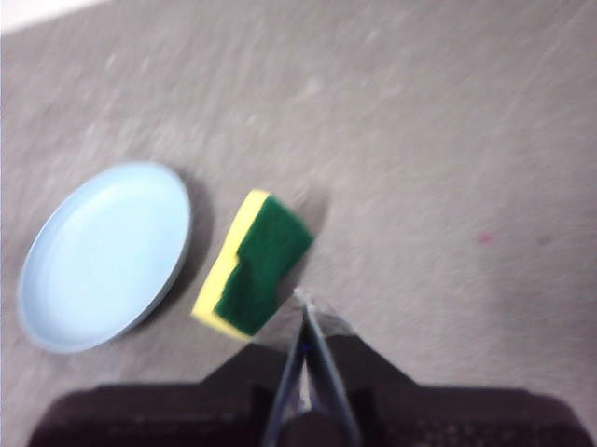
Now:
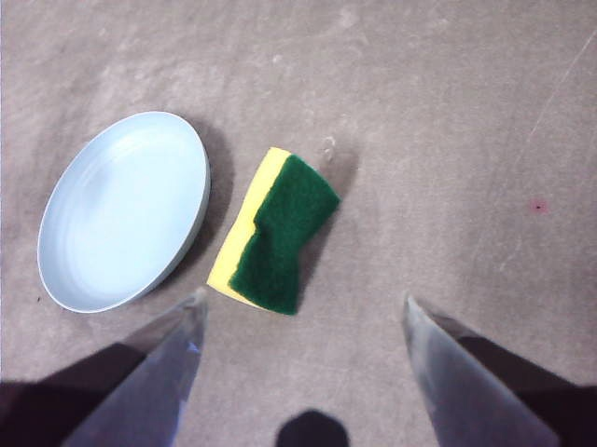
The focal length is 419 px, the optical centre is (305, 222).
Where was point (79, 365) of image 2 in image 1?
on the gripper
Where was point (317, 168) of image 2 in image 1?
[293, 209]
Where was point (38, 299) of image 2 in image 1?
[15, 343]
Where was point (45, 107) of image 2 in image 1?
[27, 162]
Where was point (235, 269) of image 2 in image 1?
[219, 298]
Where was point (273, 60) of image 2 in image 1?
[249, 121]
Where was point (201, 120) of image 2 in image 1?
[182, 171]
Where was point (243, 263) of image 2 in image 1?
[227, 291]
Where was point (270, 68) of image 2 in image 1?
[247, 127]
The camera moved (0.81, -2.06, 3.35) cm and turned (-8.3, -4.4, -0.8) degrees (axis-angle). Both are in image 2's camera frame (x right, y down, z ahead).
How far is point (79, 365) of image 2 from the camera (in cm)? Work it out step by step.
In image 1: it moves with the camera, so can't triangulate
Estimated depth ≈ 8.6 cm
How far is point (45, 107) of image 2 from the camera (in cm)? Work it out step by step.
In image 1: (27, 162)
Lens distortion: small
With the camera's turn undone = (27, 162) rotated by (8.3, 4.4, 0.8) degrees = (65, 99)
Shift in x = 65 − 45 = 20 px
Pixels from centre = 65 − 305 = -240 px
Depth = (focal length × move right − pixels from centre × move ahead) / shift = (419 × 0.81 − (-240) × 3.35) / 20 = (339.39 − (-804)) / 20 = 1143.39 / 20 = 57.2 cm
